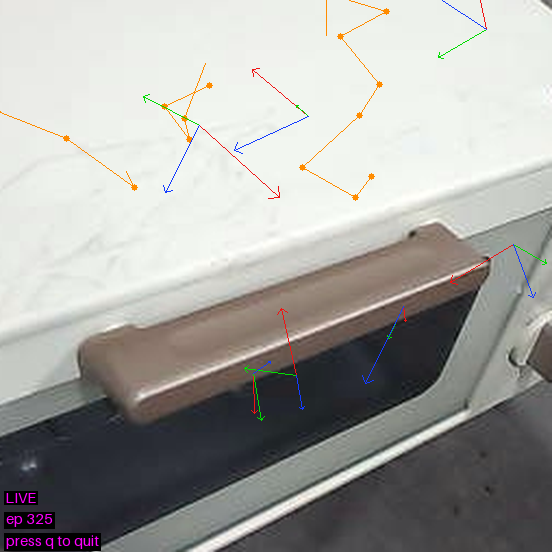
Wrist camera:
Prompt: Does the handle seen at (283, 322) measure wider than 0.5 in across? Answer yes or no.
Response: Yes

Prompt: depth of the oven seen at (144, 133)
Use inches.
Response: Approximately 12.4 in

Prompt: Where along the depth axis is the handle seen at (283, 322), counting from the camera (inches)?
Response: Approximately 11.4 in

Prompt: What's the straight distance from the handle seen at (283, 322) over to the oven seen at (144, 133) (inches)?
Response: Approximately 3.2 in

